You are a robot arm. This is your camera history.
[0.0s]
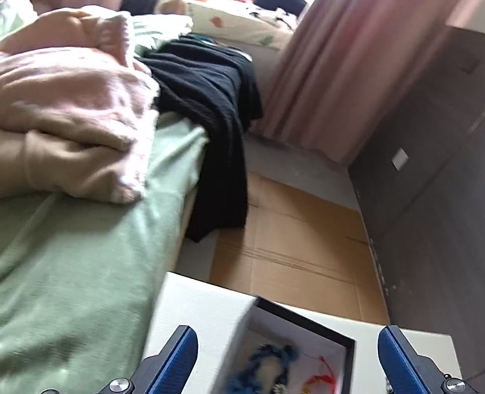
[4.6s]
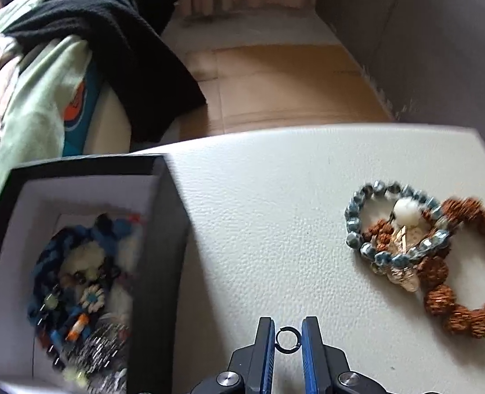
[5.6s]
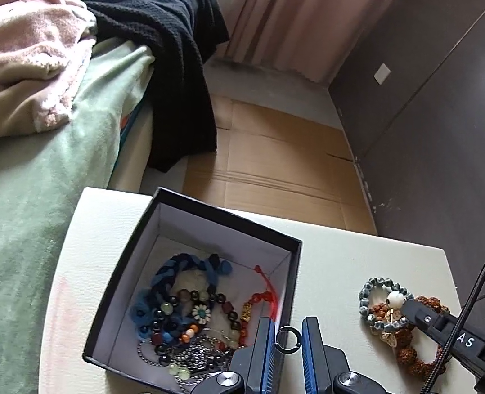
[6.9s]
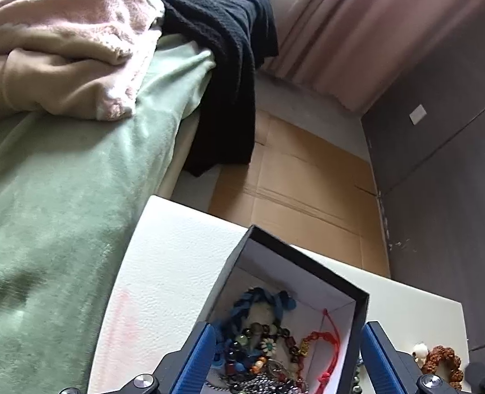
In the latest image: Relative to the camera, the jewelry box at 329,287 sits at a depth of 18.8 cm.
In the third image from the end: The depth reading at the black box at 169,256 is 12.1 cm.
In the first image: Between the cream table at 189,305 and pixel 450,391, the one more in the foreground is pixel 450,391.
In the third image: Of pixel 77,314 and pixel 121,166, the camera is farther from pixel 121,166.
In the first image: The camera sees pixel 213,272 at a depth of 81.6 cm.
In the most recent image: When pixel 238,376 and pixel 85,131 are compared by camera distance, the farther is pixel 85,131.
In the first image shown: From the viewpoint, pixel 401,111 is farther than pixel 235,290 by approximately 46.6 cm.
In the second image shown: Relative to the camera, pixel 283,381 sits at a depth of 11.2 cm.
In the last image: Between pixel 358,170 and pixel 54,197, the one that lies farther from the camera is pixel 358,170.
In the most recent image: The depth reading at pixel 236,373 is 14.9 cm.
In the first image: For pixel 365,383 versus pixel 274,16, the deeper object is pixel 274,16.
